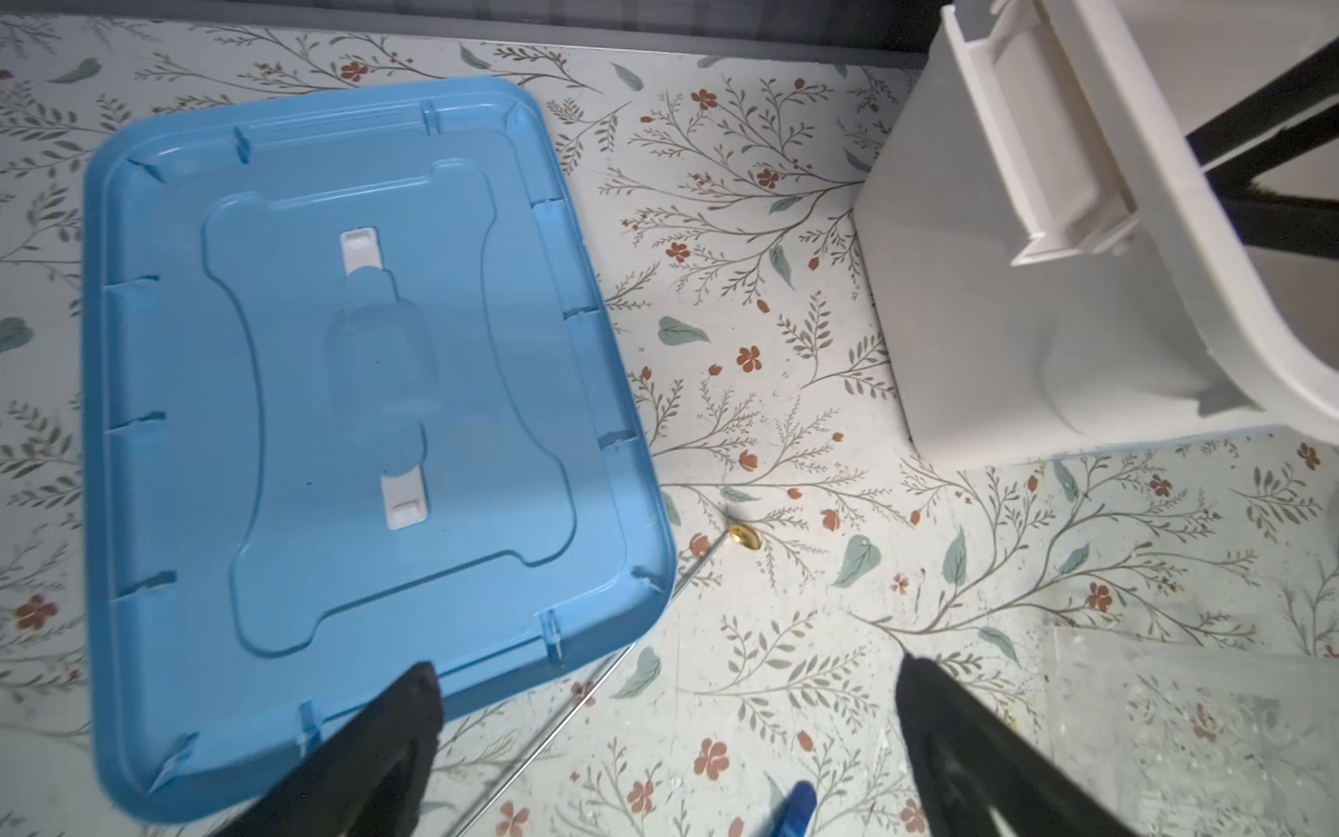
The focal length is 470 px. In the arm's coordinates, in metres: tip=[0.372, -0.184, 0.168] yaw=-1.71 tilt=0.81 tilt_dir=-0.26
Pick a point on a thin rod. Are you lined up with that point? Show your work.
Thin rod: pixel (552, 731)
Going straight down, the gripper lands at: (629, 637)
Offset right in the picture: about -0.034 m
Offset up in the picture: about -0.038 m
Picture right, in the arm's axes = (cos(yaw), sin(yaw)) = (cos(-1.71), sin(-1.71)) = (-0.139, -0.990)
Picture up, in the arm's axes = (-sin(yaw), cos(yaw)) = (0.990, -0.139)
Move = offset right * picture right + offset up * picture up = -0.034 * (-0.139, -0.990) + (-0.038) * (0.990, -0.139) = (-0.033, 0.039) m
Target = tip + move = (0.372, -0.184) + (-0.033, 0.039) = (0.339, -0.145) m
Distance to move = sqrt((-0.033)^2 + 0.039^2) = 0.051 m
Lined up (within 0.02 m)? 0.051 >= 0.02, so no
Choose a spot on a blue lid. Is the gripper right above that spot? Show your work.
Blue lid: pixel (347, 405)
Going straight down, the gripper lands at: (629, 637)
Offset right in the picture: about -0.149 m
Offset up in the picture: about 0.105 m
Picture right, in the arm's axes = (cos(yaw), sin(yaw)) = (cos(-1.71), sin(-1.71)) = (-0.139, -0.990)
Picture up, in the arm's axes = (-sin(yaw), cos(yaw)) = (0.990, -0.139)
Move = offset right * picture right + offset up * picture up = -0.149 * (-0.139, -0.990) + 0.105 * (0.990, -0.139) = (0.125, 0.133) m
Target = tip + move = (0.372, -0.184) + (0.125, 0.133) = (0.497, -0.051) m
Distance to move = sqrt(0.125^2 + 0.133^2) = 0.183 m
Lined up (within 0.02 m)? 0.183 >= 0.02, so no
